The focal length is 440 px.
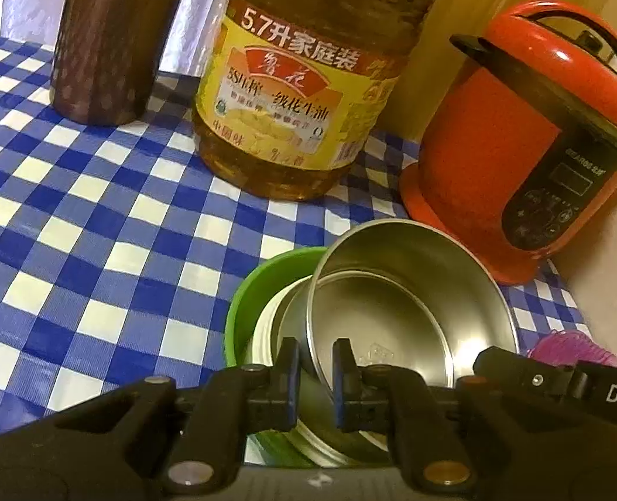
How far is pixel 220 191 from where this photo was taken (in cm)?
37.4

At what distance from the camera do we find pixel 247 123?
0.34 meters

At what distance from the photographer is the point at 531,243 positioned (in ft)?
1.26

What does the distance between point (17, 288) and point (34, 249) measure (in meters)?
0.04

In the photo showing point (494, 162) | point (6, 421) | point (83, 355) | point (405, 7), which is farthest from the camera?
point (494, 162)

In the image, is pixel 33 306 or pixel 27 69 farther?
pixel 27 69

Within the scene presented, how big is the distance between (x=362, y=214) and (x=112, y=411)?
1.217 ft

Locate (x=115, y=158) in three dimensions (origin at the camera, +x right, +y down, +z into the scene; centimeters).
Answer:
(-17.0, -8.0, 35.0)

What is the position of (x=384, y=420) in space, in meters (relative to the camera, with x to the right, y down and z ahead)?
(0.018, 0.041, 0.097)

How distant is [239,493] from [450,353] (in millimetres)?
172

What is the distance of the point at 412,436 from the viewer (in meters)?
0.07

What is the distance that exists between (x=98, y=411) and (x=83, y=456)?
18 mm

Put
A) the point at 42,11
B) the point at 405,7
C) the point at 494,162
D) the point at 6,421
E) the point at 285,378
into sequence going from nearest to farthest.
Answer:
the point at 285,378, the point at 6,421, the point at 405,7, the point at 494,162, the point at 42,11

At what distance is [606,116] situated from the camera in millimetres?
312

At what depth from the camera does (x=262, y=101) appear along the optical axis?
1.054ft

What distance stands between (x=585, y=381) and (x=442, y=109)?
0.34m

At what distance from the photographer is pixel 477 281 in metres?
0.20

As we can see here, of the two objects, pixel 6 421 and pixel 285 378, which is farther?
pixel 6 421

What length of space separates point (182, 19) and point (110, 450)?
125.0 cm

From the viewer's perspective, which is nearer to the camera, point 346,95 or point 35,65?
point 346,95

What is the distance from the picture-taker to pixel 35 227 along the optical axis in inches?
10.55

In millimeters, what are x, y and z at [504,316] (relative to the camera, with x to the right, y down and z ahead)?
(94, 32, 193)

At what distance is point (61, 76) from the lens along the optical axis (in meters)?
0.34
